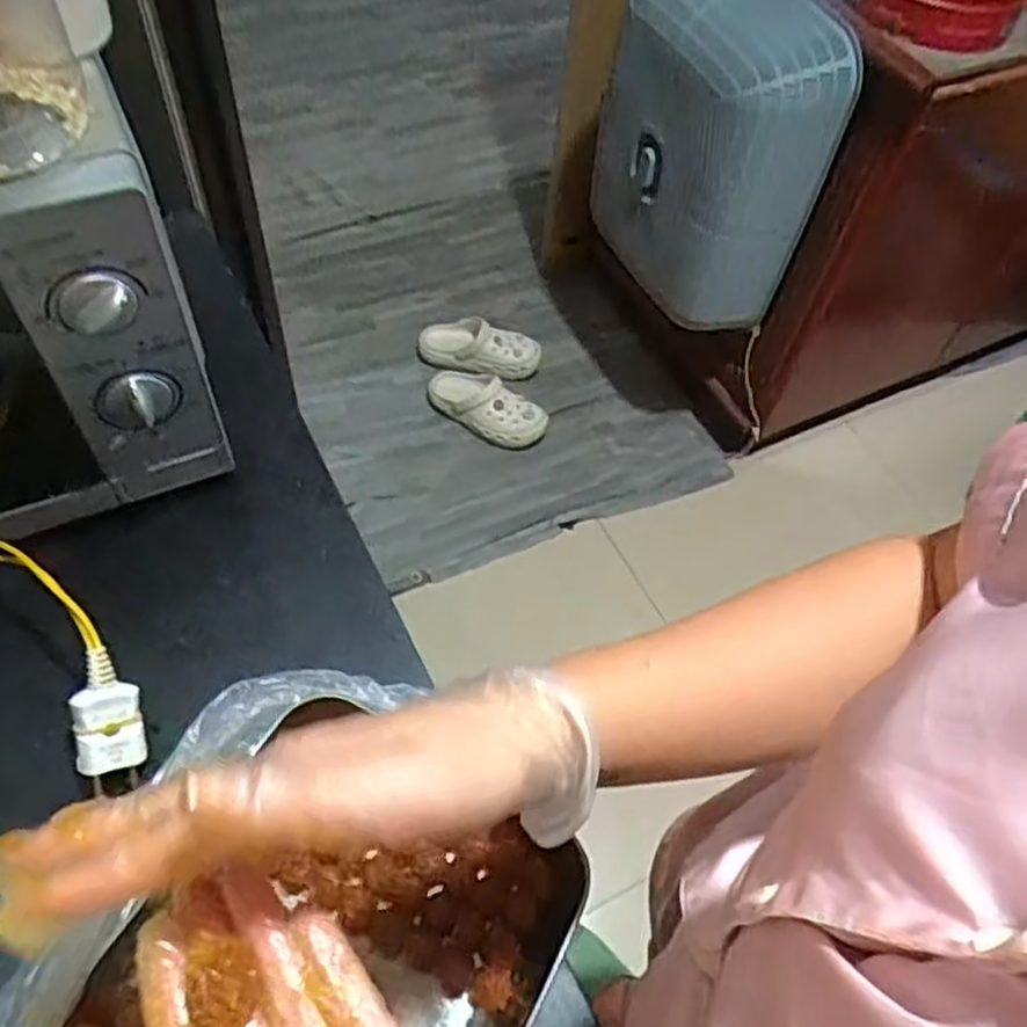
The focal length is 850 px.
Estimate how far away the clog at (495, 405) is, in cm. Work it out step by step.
Endpoints: (435, 373), (540, 440)
Real size ≈ 24.5 cm
Size in the image = √((540 - 435)² + (440 - 373)²) = 125 px
Distance from the camera = focal length · real size / size in the image = 850 · 24.5 / 125 = 166.6 cm
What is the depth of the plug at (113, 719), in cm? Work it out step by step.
Endpoints: (98, 642), (116, 793)
Real size ≈ 8.7 cm
Size in the image = √((116 - 98)² + (793 - 642)²) = 152 px
Distance from the camera = focal length · real size / size in the image = 850 · 8.7 / 152 = 48.7 cm
